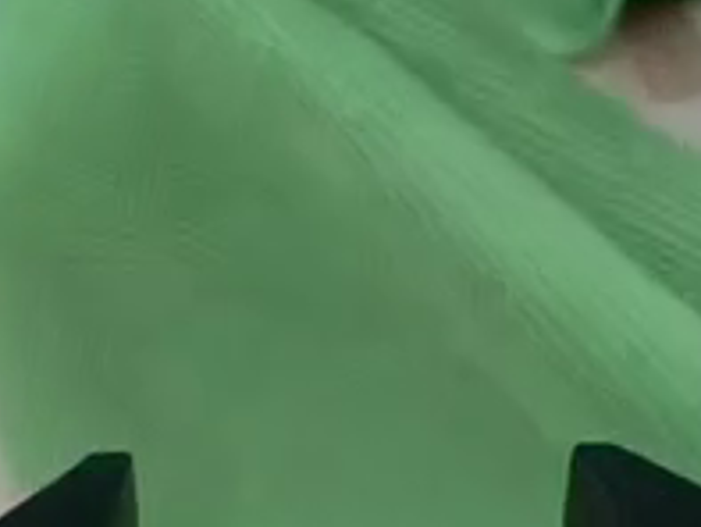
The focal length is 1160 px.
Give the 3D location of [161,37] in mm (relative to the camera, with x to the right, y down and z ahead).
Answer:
(-26, -30, 153)

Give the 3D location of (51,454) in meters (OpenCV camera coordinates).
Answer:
(-0.050, 0.032, 0.188)

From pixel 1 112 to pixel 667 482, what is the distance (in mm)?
110

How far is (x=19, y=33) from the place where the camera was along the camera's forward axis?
164 mm

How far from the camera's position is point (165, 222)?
167mm

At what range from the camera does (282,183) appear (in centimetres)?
15.5

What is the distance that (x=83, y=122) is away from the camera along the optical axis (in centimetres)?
16.2

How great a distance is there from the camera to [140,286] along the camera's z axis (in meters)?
0.173

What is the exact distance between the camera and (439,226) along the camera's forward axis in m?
0.143

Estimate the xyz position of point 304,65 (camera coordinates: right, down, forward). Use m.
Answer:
(-0.006, -0.025, 0.146)

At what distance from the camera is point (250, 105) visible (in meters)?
0.151

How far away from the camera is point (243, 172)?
0.158m

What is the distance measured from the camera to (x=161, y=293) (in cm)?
17.3
